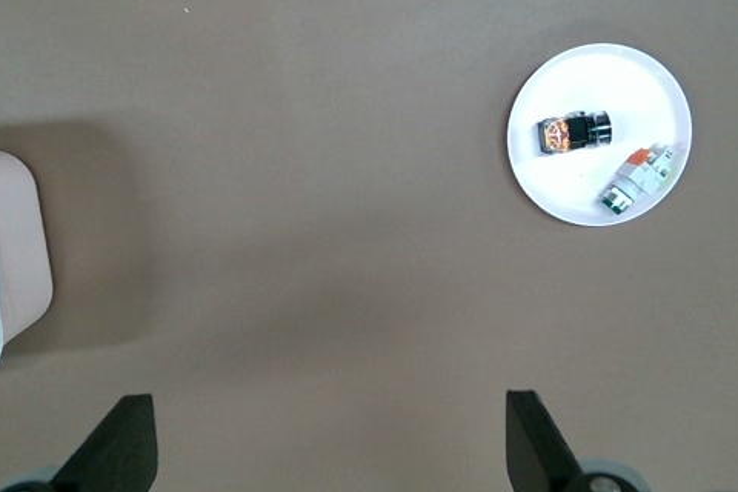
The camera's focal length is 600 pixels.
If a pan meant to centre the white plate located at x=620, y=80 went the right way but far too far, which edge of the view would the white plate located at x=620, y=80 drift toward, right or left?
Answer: left
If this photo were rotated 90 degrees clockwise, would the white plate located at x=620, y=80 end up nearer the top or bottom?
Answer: bottom
